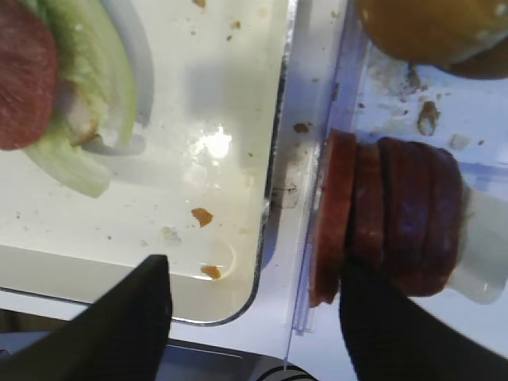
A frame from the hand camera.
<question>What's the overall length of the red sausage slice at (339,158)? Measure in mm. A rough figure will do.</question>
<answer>60mm.</answer>
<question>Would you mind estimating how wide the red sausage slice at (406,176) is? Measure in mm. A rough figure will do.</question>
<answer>15mm.</answer>
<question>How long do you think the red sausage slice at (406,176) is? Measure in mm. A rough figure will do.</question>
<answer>46mm.</answer>
